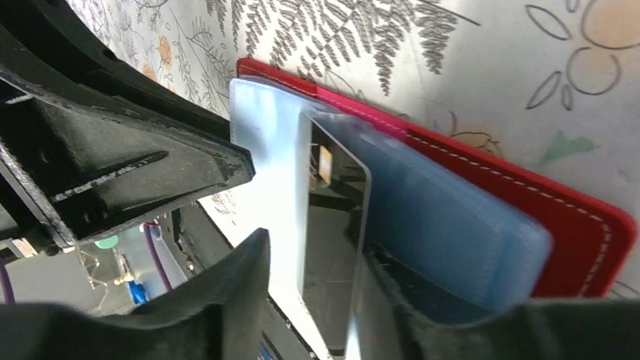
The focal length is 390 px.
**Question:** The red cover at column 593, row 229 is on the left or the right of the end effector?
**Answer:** Right.

